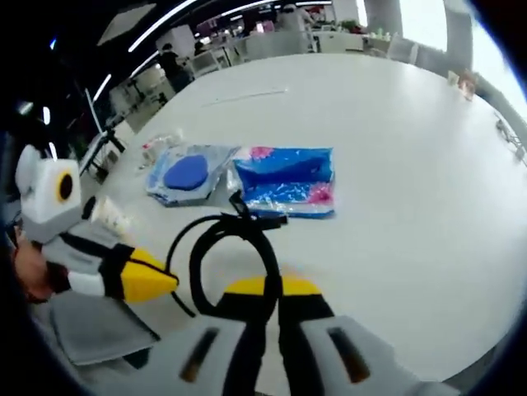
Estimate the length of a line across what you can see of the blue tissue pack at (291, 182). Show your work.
Physical span: about 13.5 cm
Opposite edges: (227, 181), (332, 183)
Span in pixels = sqrt((332 - 227)^2 + (183 - 181)^2) = 105 px
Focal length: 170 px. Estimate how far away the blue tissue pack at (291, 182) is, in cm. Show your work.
Distance = focal length * physical span / span in pixels = 170 * 13.5 / 105 = 21.9 cm
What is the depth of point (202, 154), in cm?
29.9
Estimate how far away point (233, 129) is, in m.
0.342
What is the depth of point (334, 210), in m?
0.189
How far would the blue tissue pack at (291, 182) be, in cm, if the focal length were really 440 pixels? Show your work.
Distance = focal length * physical span / span in pixels = 440 * 13.5 / 105 = 56.6 cm
